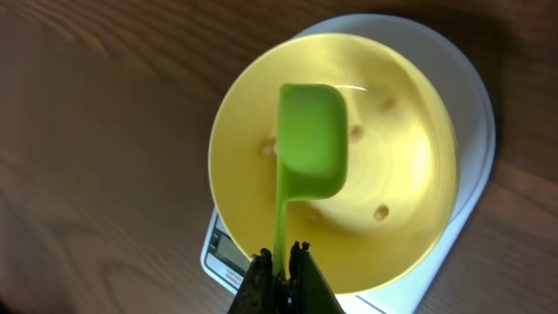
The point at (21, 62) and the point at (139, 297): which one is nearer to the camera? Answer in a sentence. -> Of the point at (21, 62) and the point at (139, 297), nearest the camera position is the point at (139, 297).
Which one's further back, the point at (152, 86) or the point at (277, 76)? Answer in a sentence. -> Of the two, the point at (152, 86) and the point at (277, 76), the farther is the point at (152, 86).
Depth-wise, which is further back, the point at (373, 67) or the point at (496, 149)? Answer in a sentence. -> When the point at (373, 67) and the point at (496, 149) are compared by camera distance, the farther is the point at (496, 149).
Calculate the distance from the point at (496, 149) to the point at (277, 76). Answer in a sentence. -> The distance of the point at (496, 149) from the point at (277, 76) is about 131 mm.
